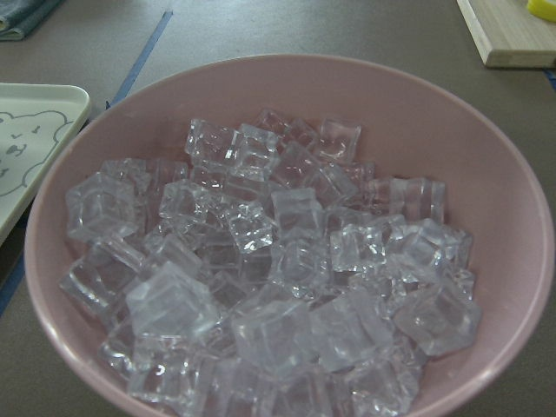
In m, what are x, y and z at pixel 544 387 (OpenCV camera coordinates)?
(0.133, 0.088, 0.201)

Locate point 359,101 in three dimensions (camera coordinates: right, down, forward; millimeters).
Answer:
(45, -62, 227)

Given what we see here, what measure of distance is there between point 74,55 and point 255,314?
1.290ft

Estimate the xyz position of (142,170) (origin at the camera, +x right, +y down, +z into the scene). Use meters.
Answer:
(-0.069, -0.021, 0.207)

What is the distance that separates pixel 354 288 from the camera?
177 millimetres

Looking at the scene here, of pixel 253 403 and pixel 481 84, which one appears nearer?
pixel 253 403

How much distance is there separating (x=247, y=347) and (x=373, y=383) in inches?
1.94

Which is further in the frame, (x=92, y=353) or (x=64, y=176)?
(x=64, y=176)

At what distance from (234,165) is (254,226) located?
38mm

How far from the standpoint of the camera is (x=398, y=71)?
212 millimetres

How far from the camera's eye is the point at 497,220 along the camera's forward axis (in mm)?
178

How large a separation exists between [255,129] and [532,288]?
160mm

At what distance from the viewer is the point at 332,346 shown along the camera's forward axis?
0.162m

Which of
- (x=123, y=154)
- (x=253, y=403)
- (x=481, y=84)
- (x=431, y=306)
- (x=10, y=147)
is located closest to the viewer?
(x=253, y=403)

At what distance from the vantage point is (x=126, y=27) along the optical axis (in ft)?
1.521

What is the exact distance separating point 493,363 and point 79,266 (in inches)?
6.06

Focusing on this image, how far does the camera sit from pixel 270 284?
17.6 cm

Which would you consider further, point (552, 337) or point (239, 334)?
point (552, 337)

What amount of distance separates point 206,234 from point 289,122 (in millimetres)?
93

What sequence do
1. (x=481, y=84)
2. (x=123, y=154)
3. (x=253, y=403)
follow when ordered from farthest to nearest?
(x=481, y=84)
(x=123, y=154)
(x=253, y=403)

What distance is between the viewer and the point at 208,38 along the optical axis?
1.437ft

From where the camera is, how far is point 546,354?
21.1 cm

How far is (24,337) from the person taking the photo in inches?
8.94
